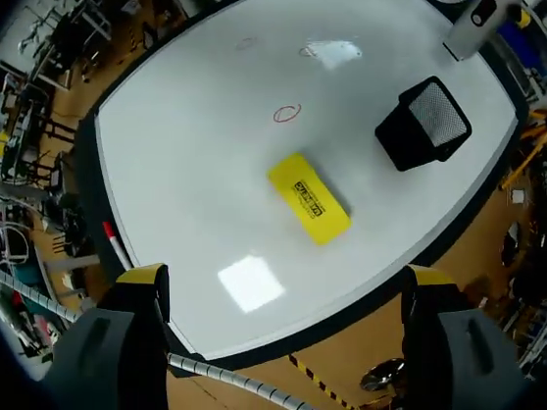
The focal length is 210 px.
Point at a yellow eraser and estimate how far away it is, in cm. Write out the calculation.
Location: (324, 219)
Edge pixels: (281, 162), (336, 236)
Apparent size = sqrt((336 - 281)**2 + (236 - 162)**2) = 92 px
Actual size ~ 10.8 cm
Distance = focal length * actual size / apparent size = 210 * 10.8 / 92 = 24.7 cm
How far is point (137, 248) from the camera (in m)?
0.273
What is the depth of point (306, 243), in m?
0.254
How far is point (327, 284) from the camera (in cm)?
24.5
